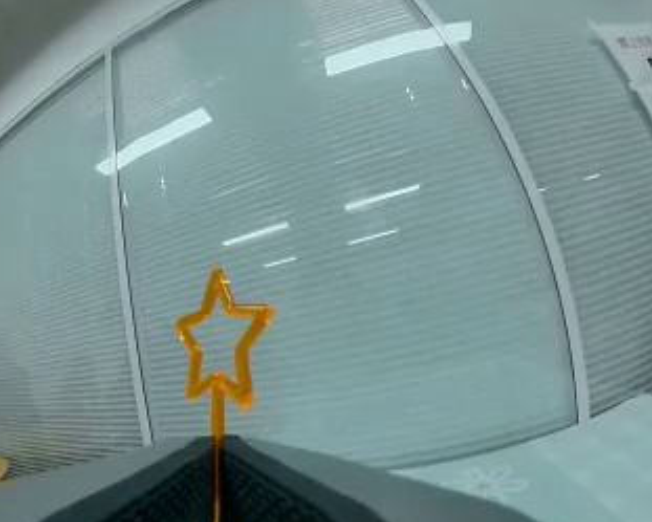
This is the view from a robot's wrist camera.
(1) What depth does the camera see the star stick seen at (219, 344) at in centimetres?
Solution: Looks like 77.3 centimetres.
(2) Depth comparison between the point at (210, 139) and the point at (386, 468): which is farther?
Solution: the point at (210, 139)
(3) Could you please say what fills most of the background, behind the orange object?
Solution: It is a framed glass partition or window with horizontal stripes and reflections of lights.
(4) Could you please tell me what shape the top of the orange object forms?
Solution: A five-pointed star outline
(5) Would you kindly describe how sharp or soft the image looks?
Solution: The image looks somewhat soft and low in resolution, with fine details blurred.
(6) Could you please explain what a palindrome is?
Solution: A palindrome is a word or phrase that reads the same forwards and backwards, such as "level".
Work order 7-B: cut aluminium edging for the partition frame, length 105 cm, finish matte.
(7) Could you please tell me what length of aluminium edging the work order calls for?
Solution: The work order calls for a length of 105 cm.
